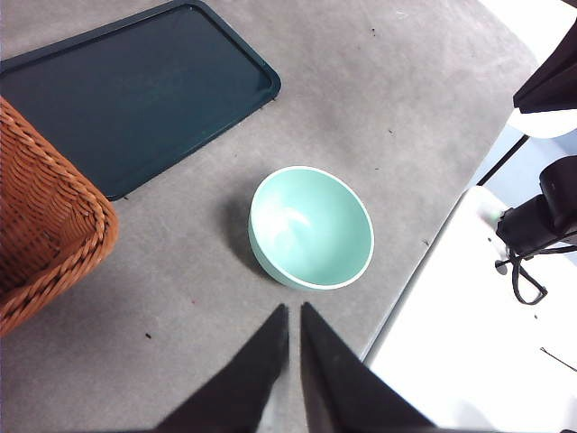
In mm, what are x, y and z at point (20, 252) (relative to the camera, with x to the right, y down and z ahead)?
(-205, 26, 307)

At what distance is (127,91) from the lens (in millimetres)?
409

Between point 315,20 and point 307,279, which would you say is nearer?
point 307,279

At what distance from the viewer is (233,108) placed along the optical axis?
45.4cm

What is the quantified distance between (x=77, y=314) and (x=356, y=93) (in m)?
0.423

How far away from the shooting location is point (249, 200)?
415 mm

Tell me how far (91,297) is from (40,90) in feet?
0.651

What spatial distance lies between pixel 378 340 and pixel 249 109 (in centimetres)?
28.3

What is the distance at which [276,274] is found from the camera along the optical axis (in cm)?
35.0

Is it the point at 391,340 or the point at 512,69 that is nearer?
the point at 391,340

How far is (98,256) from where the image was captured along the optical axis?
0.278 meters

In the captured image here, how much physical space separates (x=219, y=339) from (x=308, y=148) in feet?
0.789

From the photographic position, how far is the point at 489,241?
52.4 cm

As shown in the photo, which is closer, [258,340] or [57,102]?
[258,340]

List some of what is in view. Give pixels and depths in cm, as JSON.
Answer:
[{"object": "teal bowl", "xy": [311, 227], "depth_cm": 41.7}]

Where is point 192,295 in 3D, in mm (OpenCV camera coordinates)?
(-88, 67, 350)

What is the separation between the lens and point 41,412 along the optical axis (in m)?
0.276

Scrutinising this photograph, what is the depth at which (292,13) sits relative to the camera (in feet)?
1.887
